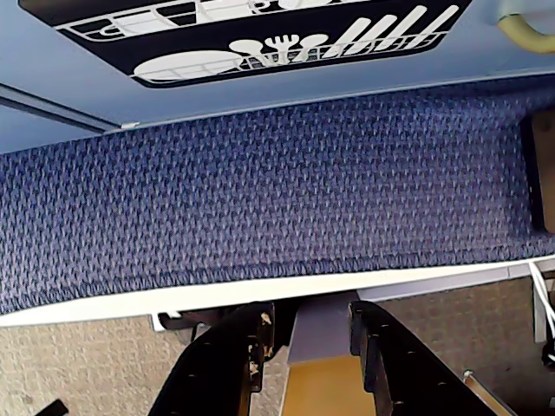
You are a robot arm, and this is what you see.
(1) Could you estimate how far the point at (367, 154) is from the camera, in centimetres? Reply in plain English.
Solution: The distance from the camera to the point at (367, 154) is 25.9 centimeters.
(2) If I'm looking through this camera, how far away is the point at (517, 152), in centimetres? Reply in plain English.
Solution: Seen from the camera, the point at (517, 152) lies at a depth of 25.5 centimeters.
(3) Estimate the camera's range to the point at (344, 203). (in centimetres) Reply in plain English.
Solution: Along the camera's viewing axis, the point at (344, 203) is 26.1 centimeters out.
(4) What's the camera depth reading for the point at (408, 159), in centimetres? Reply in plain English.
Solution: From the viewpoint of this photo, the point at (408, 159) is 25.8 centimeters away.
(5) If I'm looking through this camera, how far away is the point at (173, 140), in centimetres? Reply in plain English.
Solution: From where the picture was taken, the point at (173, 140) is about 25.9 centimeters away.
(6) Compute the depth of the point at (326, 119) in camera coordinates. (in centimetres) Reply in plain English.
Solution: The point at (326, 119) has a depth from the camera of 25.8 centimeters.
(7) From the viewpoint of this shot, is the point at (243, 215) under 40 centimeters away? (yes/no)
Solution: Yes
